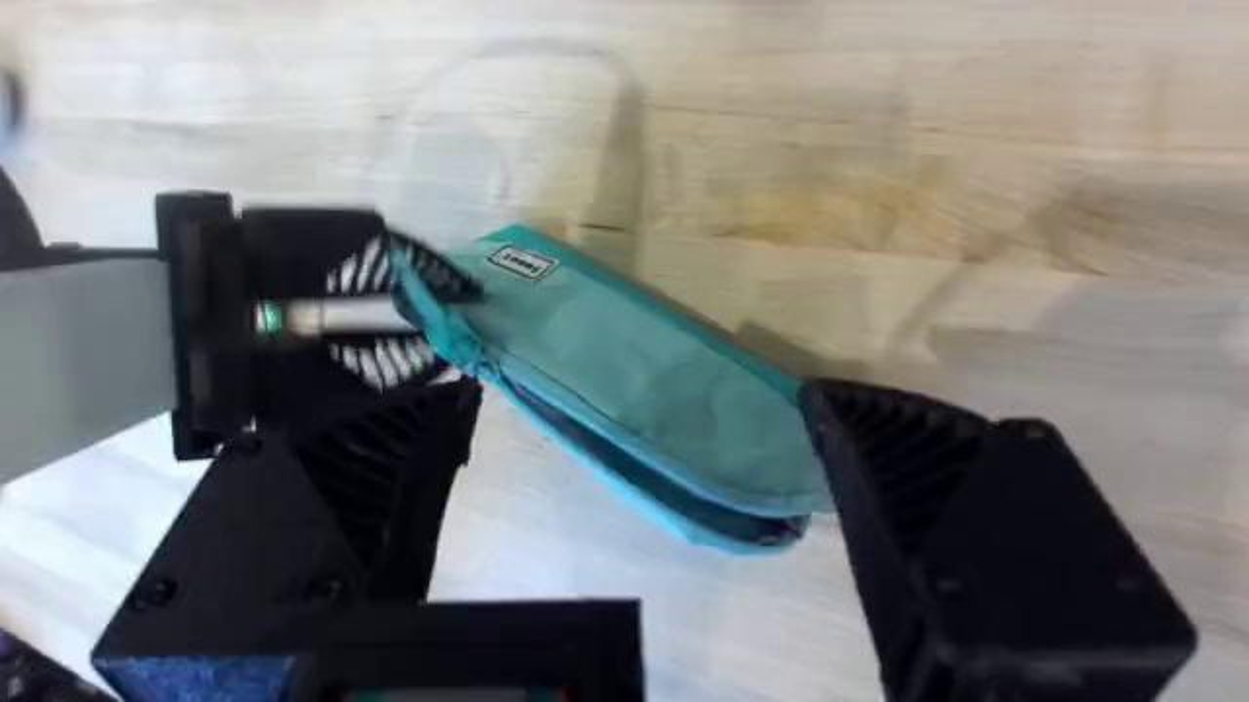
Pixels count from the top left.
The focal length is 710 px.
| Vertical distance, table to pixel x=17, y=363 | 9.8 inches |
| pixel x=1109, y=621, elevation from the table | 10.1 inches |
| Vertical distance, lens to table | 13.9 inches |
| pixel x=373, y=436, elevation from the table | 10.3 inches |
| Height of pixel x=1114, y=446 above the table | 0.0 inches |
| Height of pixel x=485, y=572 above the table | 0.0 inches |
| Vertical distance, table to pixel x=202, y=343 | 7.2 inches |
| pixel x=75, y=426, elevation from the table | 9.1 inches |
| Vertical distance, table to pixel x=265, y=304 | 6.2 inches |
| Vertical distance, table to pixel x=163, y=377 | 7.7 inches |
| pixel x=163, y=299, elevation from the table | 7.7 inches |
